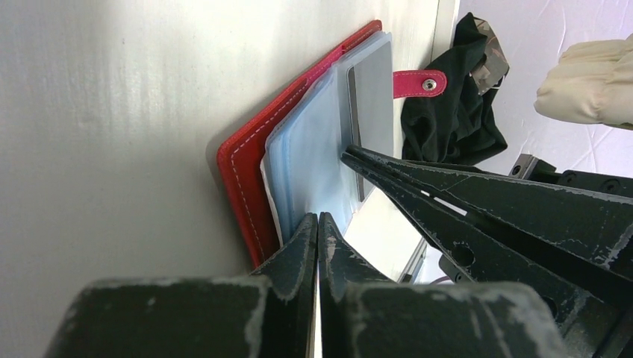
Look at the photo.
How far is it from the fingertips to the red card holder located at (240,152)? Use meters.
0.062 m
